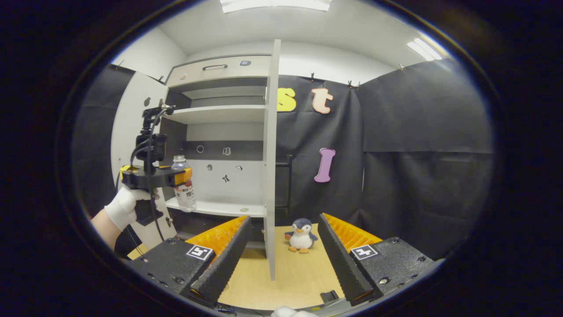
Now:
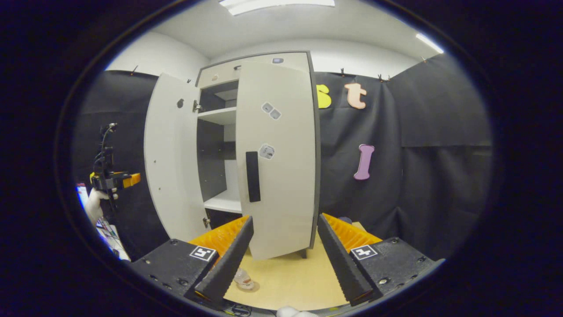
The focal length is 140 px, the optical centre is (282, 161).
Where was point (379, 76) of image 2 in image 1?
[349, 82]
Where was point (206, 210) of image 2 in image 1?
[168, 209]
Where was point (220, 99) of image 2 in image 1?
[187, 98]
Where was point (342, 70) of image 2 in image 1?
[312, 75]
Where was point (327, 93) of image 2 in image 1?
[293, 97]
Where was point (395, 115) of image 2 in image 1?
[360, 121]
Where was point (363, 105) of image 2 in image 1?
[328, 109]
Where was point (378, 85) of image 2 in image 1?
[346, 91]
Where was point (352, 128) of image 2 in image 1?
[315, 132]
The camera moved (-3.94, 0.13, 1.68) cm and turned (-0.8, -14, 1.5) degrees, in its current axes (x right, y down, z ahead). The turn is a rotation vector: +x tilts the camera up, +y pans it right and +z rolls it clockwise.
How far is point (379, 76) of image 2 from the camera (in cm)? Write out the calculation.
Same point in image 1: (349, 82)
Lens distortion: too large to triangulate
Estimated depth ≈ 80.6 cm
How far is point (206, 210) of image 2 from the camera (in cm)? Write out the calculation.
Same point in image 1: (168, 209)
Lens distortion: too large to triangulate
Estimated depth ≈ 53.6 cm
